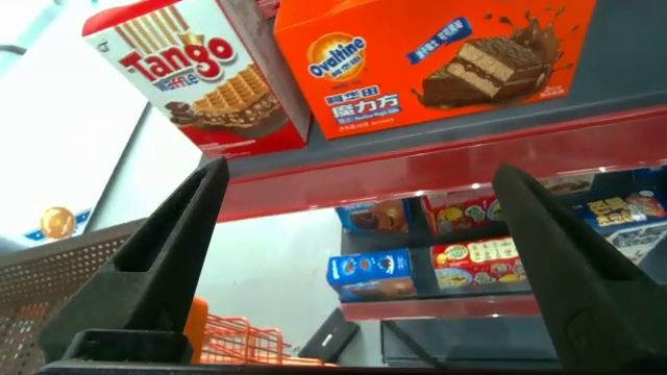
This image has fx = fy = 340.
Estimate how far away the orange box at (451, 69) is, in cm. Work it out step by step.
True span ≈ 17.4 cm
Edges: (292, 69), (574, 69)
Apparent span = 574 - 292 = 282 px
Depth = focal length × true span / apparent span = 340 × 17.4 / 282 = 21.0 cm
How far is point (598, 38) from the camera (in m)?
0.25
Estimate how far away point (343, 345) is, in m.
0.92
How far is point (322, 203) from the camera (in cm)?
28.6
